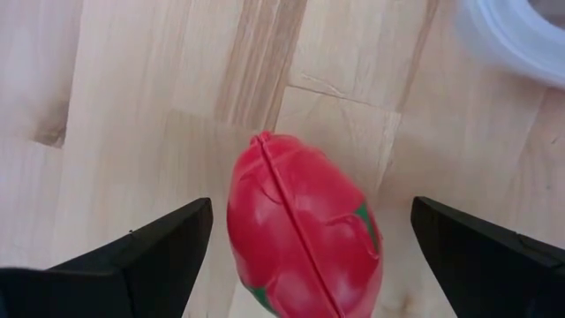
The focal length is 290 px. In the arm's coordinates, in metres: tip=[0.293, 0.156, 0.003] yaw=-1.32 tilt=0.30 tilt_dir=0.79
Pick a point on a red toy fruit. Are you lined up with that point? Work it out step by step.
Red toy fruit: at (305, 230)
Where the gripper would land: (310, 209)
Offset right in the image ≈ 0.001 m
Offset up in the image ≈ 0.003 m
Image right, in the arm's axes = (cos(yaw), sin(yaw)) = (cos(-1.32), sin(-1.32)) = (0.248, -0.969)
Image up, in the arm's axes = (-sin(yaw), cos(yaw)) = (0.969, 0.248)
Move = offset right × image right + offset up × image up = 0.001 × (0.248, -0.969) + 0.003 × (0.969, 0.248) = (0.003, 0.000) m
New position = tip + move = (0.293, 0.156) + (0.003, 0.000) = (0.296, 0.156) m
Distance to move = √(0.003² + 0.000²) = 0.003 m
Lined up (within 0.02 m)? 0.003 < 0.02, so yes
